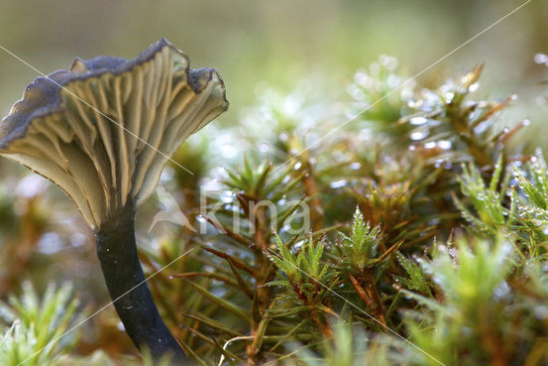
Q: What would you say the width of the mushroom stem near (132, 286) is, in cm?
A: 0.3
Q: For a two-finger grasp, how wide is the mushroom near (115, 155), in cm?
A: 2.1
